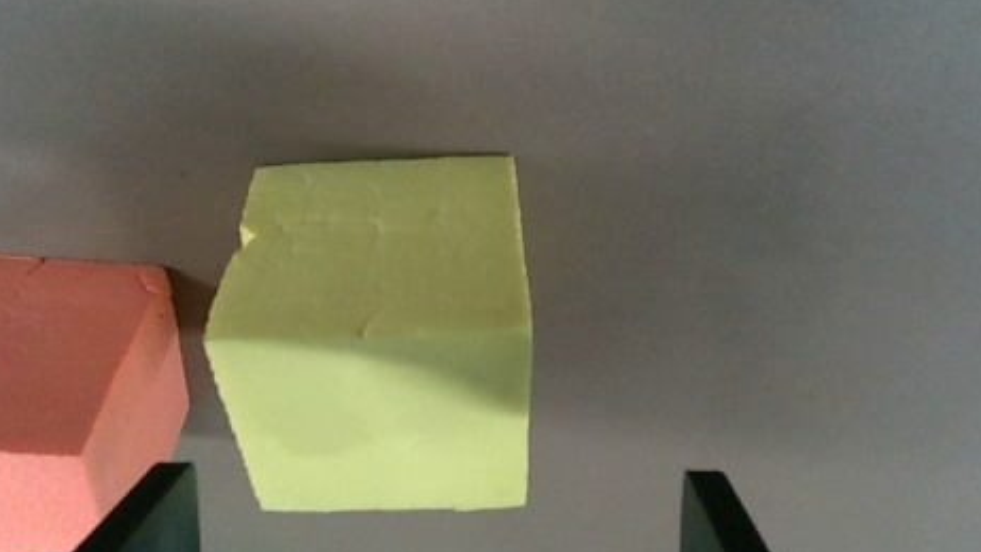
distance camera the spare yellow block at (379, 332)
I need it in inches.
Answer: approximately 6.1 inches
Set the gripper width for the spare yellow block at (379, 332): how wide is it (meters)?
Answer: approximately 0.062 meters
